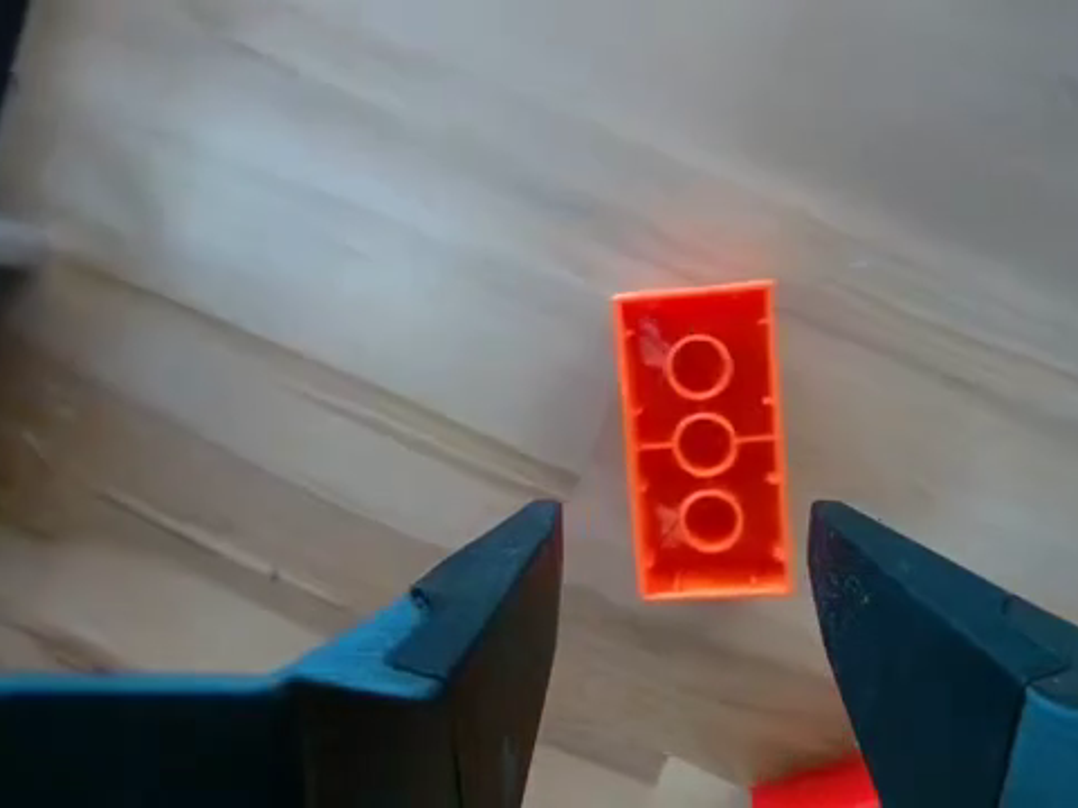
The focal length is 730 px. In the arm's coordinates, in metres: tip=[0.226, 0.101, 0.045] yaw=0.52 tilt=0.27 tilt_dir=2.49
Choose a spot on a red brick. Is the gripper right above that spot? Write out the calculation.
Red brick: pixel (701, 436)
Going straight down, the gripper lands at: (702, 480)
Offset right in the picture ≈ 0.000 m
Offset up in the picture ≈ 0.009 m
Picture right, in the arm's axes = (cos(yaw), sin(yaw)) = (cos(0.52), sin(0.52)) = (0.868, 0.497)
Picture up, in the arm's axes = (-sin(yaw), cos(yaw)) = (-0.497, 0.868)
Move = offset right × picture right + offset up × picture up = 0.000 × (0.868, 0.497) + 0.009 × (-0.497, 0.868) = (-0.004, 0.008) m
Goal = tip + move = (0.226, 0.101) + (-0.004, 0.008) = (0.222, 0.109) m
Length of the move = √((-0.004)² + 0.008²) = 0.009 m
Lined up (within 0.02 m)? 0.009 < 0.02, so yes
